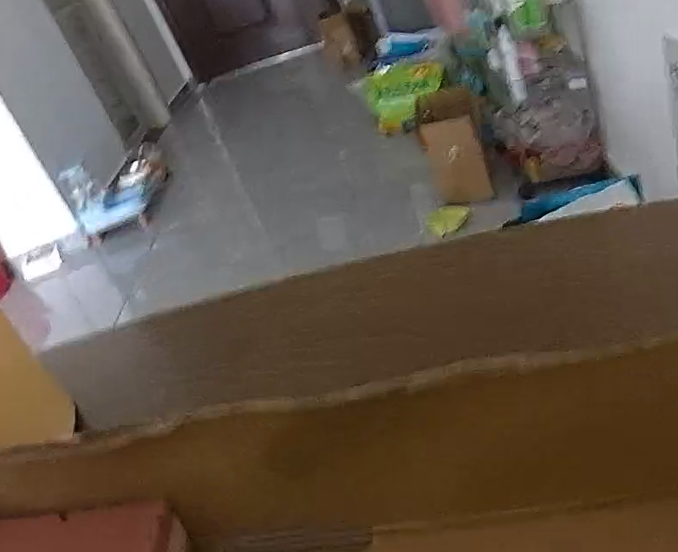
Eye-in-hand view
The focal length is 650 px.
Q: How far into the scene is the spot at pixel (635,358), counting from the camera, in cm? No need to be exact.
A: 15 centimeters.
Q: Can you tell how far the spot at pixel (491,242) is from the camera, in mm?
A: 337 millimeters.
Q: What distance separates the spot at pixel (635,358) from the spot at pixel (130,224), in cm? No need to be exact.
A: 280 centimeters.
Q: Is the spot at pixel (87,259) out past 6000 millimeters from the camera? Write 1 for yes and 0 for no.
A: 0
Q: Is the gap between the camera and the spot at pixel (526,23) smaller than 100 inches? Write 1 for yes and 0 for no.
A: 1
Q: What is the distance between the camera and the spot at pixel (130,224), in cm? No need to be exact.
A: 276 centimeters.
